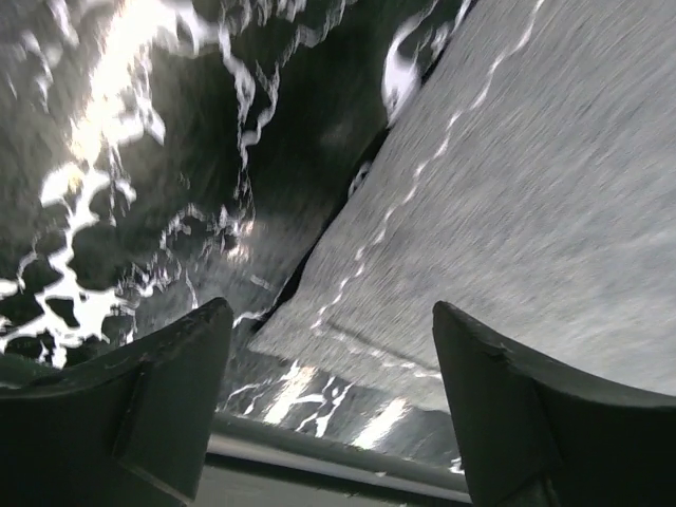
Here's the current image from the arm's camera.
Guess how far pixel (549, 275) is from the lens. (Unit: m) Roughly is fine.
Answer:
0.21
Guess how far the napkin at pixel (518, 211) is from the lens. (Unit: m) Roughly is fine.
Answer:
0.18
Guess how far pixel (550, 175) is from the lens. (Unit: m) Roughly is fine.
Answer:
0.18
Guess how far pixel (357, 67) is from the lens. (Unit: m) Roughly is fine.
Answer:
0.14
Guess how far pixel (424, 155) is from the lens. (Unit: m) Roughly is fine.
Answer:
0.16
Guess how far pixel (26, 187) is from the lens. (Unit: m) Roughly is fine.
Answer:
0.14
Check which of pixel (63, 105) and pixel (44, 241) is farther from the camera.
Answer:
pixel (44, 241)
